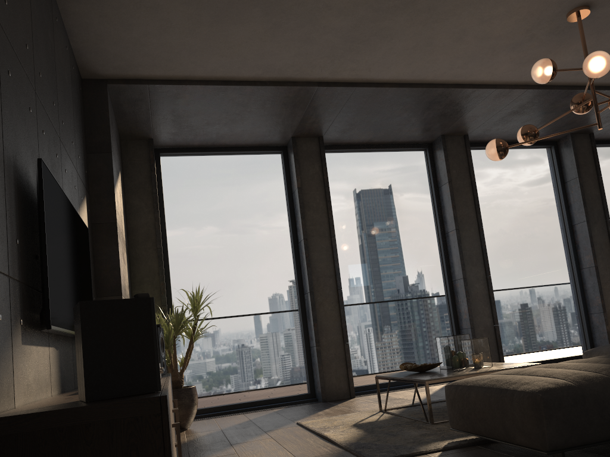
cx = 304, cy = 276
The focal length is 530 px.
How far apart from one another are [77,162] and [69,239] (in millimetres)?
1283

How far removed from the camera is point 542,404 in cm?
229

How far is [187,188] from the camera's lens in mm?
5959

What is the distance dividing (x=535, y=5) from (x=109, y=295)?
405cm

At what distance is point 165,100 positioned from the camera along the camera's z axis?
4853 millimetres

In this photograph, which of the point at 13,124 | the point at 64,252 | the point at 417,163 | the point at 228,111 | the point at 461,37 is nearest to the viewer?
the point at 13,124

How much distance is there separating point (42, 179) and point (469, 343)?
10.2ft

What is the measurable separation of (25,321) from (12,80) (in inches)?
39.5

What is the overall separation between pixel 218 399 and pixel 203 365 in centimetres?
40

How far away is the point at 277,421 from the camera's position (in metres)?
4.64

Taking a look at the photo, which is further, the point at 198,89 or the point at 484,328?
the point at 484,328

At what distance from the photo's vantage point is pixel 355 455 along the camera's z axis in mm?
2963

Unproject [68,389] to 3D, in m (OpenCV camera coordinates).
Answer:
(-1.26, 0.60, 2.79)

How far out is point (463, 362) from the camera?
13.6 feet

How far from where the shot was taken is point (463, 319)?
6356 mm

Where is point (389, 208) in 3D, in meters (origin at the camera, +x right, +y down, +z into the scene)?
(1.05, -0.85, 6.53)

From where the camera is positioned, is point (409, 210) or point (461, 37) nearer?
point (461, 37)

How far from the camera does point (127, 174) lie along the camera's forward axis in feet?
18.2

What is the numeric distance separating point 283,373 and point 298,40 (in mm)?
3439

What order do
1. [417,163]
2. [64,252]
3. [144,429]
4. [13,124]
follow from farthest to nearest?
[417,163]
[64,252]
[13,124]
[144,429]

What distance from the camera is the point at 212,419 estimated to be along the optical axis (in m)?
5.33

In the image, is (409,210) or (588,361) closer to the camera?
(588,361)

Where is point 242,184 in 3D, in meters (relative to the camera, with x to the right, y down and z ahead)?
(-0.72, -1.07, 6.12)
